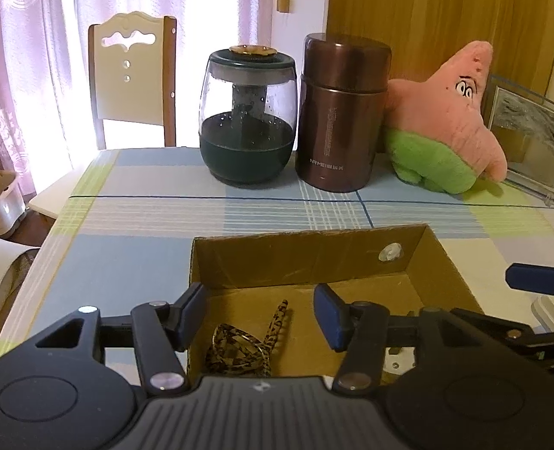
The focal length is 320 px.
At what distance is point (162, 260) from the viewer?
0.304m

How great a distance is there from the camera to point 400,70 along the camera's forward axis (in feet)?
1.381

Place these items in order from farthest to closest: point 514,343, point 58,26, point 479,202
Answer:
point 58,26 > point 479,202 > point 514,343

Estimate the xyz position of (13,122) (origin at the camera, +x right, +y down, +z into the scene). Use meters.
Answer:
(-1.278, -0.490, 1.109)

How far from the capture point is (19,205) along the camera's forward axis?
1.271m

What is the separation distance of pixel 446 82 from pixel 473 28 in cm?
13.6

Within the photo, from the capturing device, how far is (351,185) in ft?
1.367

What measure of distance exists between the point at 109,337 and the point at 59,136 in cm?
153.1

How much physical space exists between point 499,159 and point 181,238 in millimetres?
459

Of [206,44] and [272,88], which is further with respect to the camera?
[206,44]

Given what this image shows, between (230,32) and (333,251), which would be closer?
(333,251)

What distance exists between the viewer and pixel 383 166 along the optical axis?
0.477 metres

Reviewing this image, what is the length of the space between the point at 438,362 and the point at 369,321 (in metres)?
0.030

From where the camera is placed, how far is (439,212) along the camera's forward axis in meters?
0.400

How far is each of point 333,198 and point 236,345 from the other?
0.246 meters

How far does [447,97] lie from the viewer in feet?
1.207

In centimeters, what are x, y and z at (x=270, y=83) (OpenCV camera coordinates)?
(-0.7, -16.3, 34.3)

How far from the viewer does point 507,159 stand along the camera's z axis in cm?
45.8

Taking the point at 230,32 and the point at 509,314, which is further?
the point at 230,32

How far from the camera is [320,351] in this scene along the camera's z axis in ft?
0.802

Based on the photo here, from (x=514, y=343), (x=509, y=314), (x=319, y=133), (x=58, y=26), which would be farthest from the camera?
(x=58, y=26)

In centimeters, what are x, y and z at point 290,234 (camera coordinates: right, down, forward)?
(1.1, 0.8, 25.6)

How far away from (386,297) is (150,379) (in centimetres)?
26.7
